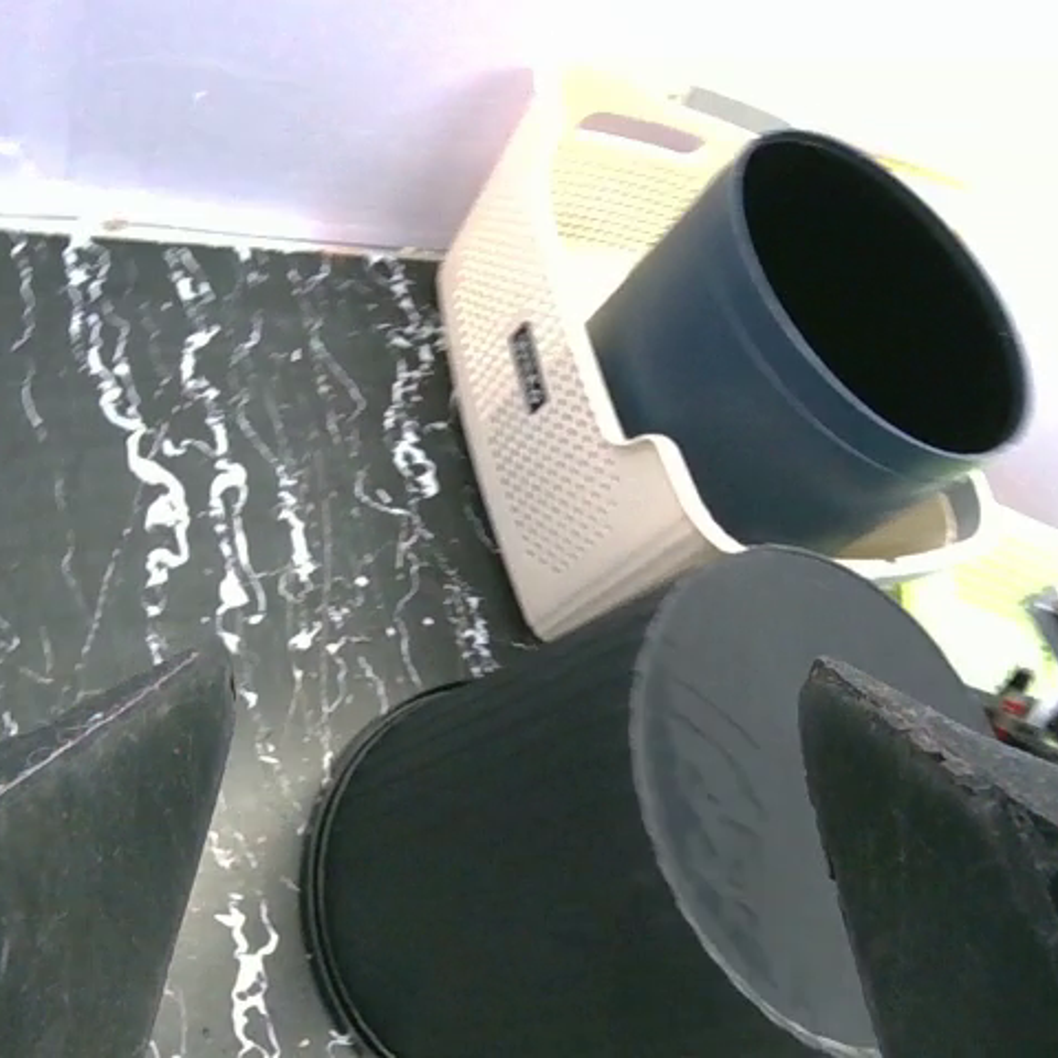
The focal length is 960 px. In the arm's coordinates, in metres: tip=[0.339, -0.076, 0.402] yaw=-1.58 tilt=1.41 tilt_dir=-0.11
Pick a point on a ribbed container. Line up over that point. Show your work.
Ribbed container: pixel (569, 902)
Going straight down, the gripper lands at: (107, 924)
Offset right in the picture ≈ 0.118 m
Offset up in the picture ≈ -0.007 m, ignoring height (the point only appears above the landing spot because of the viewpoint)
Picture right, in the arm's axes = (cos(yaw), sin(yaw)) = (cos(-1.58), sin(-1.58)) = (-0.009, -1.000)
Picture up, in the arm's axes = (-sin(yaw), cos(yaw)) = (1.000, -0.009)
Move = offset right · picture right + offset up · picture up = 0.118 · (-0.009, -1.000) + (-0.007) · (1.000, -0.009) = (-0.008, -0.118) m
Goal = tip + move = (0.339, -0.076) + (-0.008, -0.118) = (0.331, -0.194) m
Distance to move = √((-0.008)² + (-0.118)²) = 0.118 m
Lined up to begin with (within 0.02 m)? 0.118 ≥ 0.02, so no
